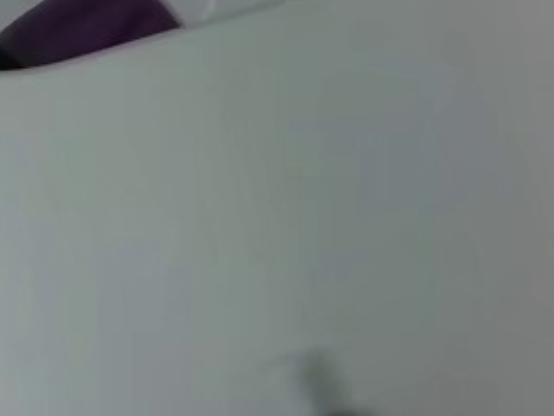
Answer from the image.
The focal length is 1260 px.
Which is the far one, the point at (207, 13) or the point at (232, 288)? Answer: The point at (207, 13)
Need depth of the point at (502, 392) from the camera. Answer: ~8.0 inches
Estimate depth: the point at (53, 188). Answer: ~8.2 inches
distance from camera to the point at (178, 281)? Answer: ~8.1 inches
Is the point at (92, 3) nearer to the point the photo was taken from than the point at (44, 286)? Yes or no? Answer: No
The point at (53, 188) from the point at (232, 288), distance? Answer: ~1.3 inches
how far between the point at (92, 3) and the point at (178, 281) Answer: ~21.3 inches
